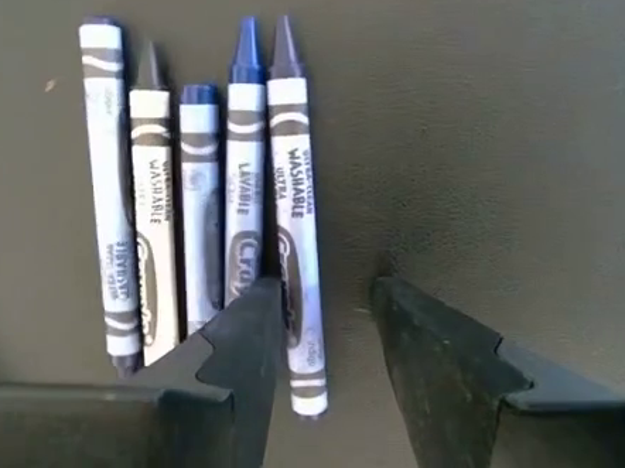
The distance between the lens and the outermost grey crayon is 0.100 m.
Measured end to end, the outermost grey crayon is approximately 0.092 m.
